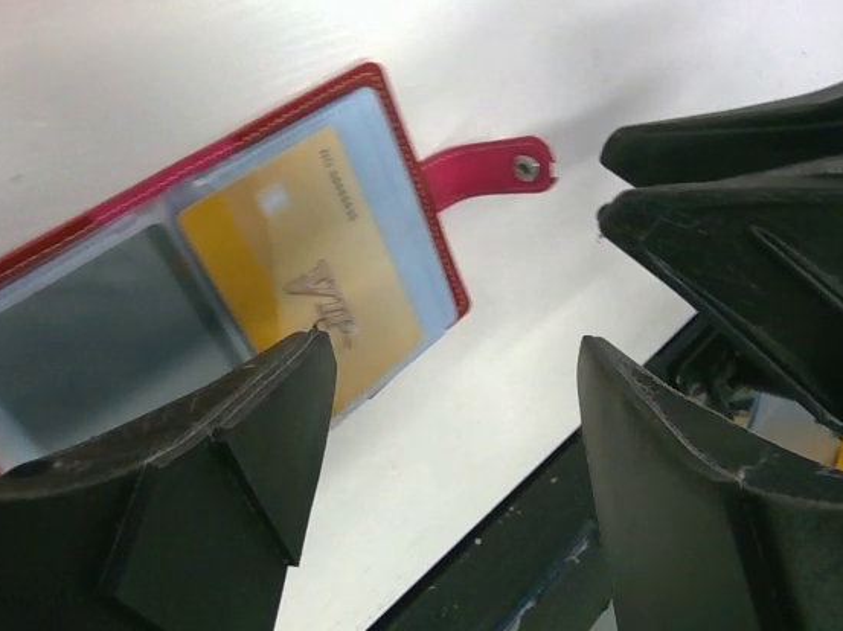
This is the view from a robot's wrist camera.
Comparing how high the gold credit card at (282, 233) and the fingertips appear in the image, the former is higher.
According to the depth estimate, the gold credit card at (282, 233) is 0.198 m from the camera.
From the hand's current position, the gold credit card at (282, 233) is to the left.
